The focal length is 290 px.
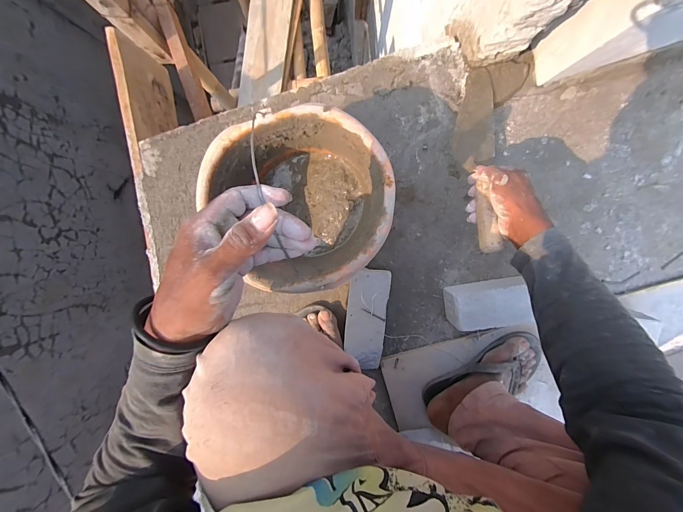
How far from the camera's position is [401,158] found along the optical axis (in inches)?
21.38

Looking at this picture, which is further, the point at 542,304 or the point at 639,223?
the point at 639,223

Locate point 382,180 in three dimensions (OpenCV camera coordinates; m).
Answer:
(0.055, -0.100, 0.390)

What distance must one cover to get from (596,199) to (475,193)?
0.976ft

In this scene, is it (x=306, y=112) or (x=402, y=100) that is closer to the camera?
(x=306, y=112)

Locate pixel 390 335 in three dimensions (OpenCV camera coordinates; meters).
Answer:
(0.100, 0.163, 0.604)

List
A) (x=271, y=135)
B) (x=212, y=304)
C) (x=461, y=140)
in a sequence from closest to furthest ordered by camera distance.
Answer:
(x=212, y=304) < (x=271, y=135) < (x=461, y=140)

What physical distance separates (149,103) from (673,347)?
117.7 centimetres

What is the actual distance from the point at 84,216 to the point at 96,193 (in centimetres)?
20.0

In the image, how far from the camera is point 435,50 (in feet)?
1.674

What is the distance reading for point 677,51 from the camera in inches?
20.66

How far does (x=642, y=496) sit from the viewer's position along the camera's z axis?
194 millimetres

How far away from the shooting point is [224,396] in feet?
0.633

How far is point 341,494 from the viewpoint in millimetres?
226

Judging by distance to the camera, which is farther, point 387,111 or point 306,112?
point 387,111

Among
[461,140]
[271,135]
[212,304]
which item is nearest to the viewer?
[212,304]

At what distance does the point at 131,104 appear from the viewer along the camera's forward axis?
54.6 cm

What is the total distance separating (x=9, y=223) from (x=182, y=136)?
162.7cm

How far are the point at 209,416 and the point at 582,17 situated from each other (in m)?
0.626

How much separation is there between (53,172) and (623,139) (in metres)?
2.472

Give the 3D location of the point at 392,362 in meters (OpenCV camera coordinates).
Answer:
(0.103, 0.216, 0.596)

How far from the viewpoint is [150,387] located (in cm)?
22.3

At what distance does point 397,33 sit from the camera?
104.7 cm
